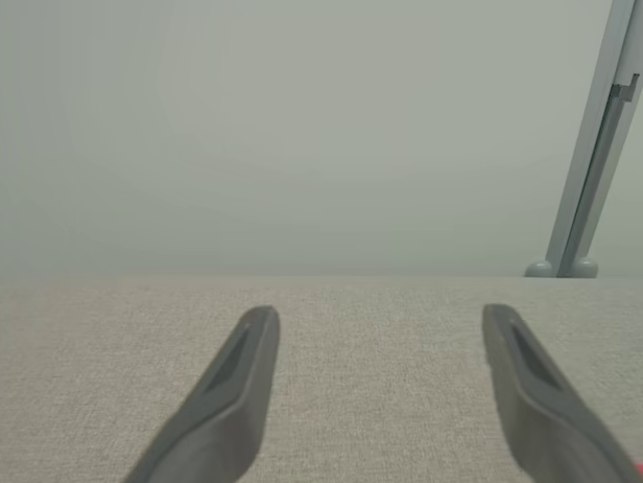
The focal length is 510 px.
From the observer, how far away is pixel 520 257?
2.356 feet

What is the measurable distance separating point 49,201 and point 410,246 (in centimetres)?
45.4

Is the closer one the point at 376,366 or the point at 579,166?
the point at 376,366

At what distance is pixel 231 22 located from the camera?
580 mm

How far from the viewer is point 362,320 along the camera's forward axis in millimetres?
352

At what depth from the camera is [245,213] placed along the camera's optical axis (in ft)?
2.213

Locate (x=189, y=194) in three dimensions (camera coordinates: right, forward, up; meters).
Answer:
(-0.159, 0.661, 0.056)

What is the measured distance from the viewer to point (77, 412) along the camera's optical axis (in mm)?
275

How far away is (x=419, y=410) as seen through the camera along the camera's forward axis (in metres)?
0.265

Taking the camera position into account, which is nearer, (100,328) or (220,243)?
(100,328)

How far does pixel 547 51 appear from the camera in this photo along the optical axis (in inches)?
23.53

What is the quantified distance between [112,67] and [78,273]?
0.266 m

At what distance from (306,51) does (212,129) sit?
14.1 centimetres

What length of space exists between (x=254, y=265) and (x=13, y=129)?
31.0cm

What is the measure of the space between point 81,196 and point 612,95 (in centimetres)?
67.7

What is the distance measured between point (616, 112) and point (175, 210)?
583mm

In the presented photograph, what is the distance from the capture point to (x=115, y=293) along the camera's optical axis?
40.3 cm

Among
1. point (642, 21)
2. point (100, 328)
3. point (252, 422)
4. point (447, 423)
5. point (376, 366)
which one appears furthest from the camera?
point (642, 21)

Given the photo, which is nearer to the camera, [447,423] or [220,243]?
[447,423]

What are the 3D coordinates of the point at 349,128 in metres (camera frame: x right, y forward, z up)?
(0.036, 0.631, 0.137)

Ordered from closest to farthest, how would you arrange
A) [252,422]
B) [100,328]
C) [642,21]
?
[252,422] → [100,328] → [642,21]

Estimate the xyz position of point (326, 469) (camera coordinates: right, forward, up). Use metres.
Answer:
(0.002, 0.232, -0.107)

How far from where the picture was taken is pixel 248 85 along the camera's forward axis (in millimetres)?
608
